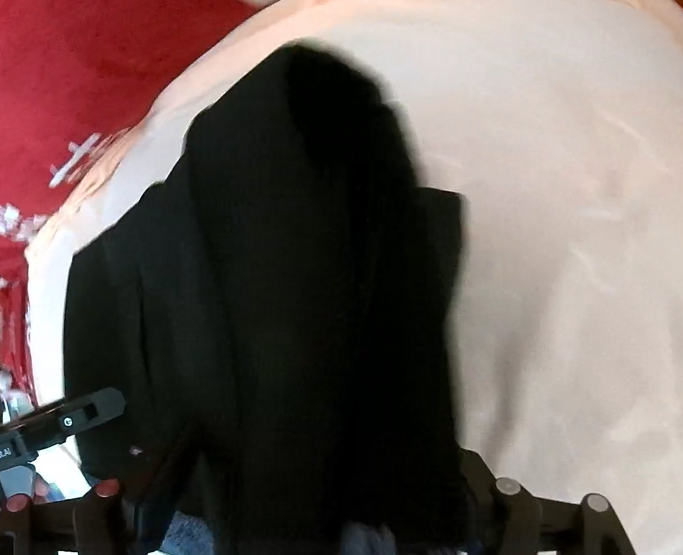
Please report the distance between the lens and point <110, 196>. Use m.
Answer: Point <110, 196> lies at roughly 0.342 m from the camera.
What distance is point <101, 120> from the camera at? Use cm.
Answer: The depth of point <101, 120> is 25.5 cm.
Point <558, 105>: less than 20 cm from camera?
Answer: Yes
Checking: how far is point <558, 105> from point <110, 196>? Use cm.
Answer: Point <558, 105> and point <110, 196> are 43.2 cm apart.
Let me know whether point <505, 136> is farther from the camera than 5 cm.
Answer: Yes
